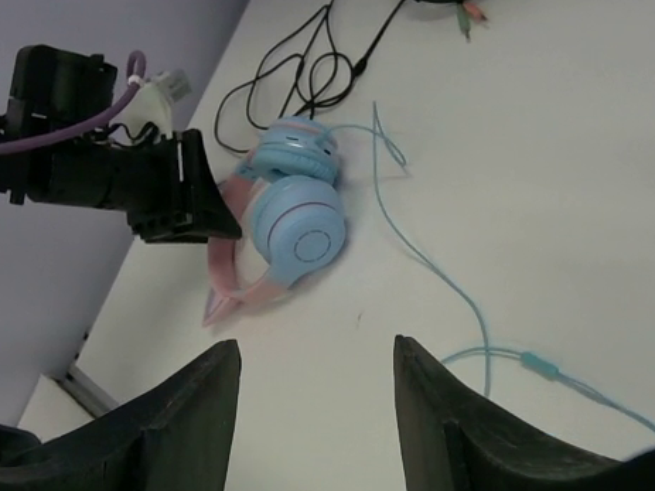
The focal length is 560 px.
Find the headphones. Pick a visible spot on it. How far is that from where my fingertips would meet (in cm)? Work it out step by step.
Where the fingertips would meet: pixel (315, 351), depth ≈ 14.9 cm
Headphones: pixel (280, 193), depth ≈ 45.7 cm
Ahead = object depth − fingertip depth = 45.7 − 14.9 = 30.8 cm
Right of the fingertips ≈ -3.9 cm
Down from the fingertips ≈ -8.9 cm
Total distance = √(ahead² + right² + down²) = √(30.8² + (-3.9)² + (-8.9)²) = 32.3 cm
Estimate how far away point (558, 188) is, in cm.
39.0
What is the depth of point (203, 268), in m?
0.634
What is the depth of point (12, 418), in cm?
76.4
